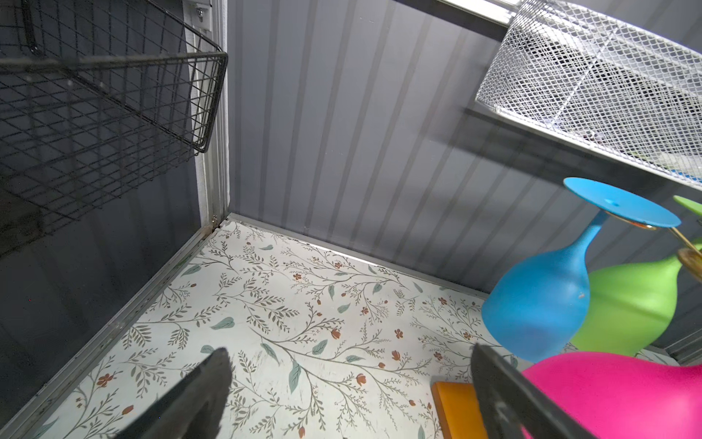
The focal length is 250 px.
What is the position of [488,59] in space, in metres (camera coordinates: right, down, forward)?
(0.209, -0.228, 0.373)

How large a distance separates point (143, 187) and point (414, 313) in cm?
50.4

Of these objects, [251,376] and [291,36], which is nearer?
[251,376]

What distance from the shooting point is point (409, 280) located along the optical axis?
1.819 feet

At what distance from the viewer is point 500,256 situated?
0.561 m

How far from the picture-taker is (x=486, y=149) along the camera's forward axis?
0.443 m

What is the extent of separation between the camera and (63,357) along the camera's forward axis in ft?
1.034

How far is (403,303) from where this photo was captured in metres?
0.499

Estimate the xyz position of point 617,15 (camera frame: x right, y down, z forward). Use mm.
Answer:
(362, -260, 334)

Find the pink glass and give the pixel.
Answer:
(615, 395)

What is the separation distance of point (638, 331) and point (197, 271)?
59.3cm

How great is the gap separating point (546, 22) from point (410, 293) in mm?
440

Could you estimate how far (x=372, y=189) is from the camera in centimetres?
51.5

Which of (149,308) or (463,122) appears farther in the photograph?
(463,122)

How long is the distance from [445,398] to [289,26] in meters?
0.579

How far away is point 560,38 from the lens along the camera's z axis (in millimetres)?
266

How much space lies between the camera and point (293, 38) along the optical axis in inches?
15.52
